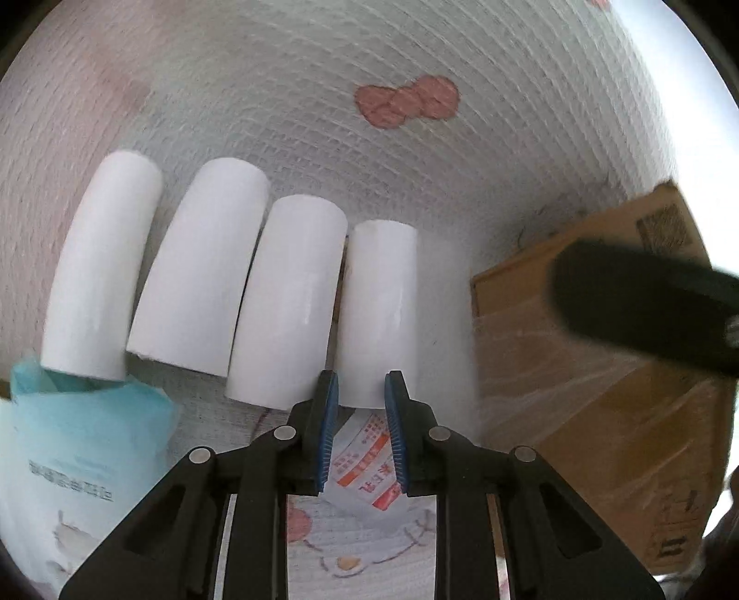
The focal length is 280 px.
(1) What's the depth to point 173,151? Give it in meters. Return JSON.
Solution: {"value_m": 0.110}
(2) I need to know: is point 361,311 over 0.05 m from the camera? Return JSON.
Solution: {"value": true}
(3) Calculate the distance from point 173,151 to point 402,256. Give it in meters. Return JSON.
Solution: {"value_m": 0.138}
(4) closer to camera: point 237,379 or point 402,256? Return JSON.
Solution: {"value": "point 237,379"}
